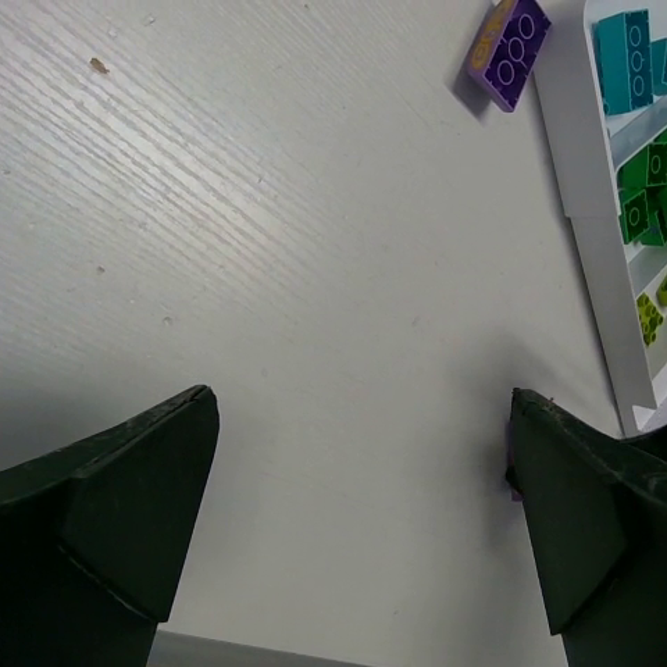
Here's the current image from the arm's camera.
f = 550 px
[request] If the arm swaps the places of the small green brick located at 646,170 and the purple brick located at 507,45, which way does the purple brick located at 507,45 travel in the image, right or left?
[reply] Right
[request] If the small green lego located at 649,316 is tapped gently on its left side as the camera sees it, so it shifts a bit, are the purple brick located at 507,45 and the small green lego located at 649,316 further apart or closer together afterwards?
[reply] Further apart
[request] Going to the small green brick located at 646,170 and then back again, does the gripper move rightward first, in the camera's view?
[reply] Yes
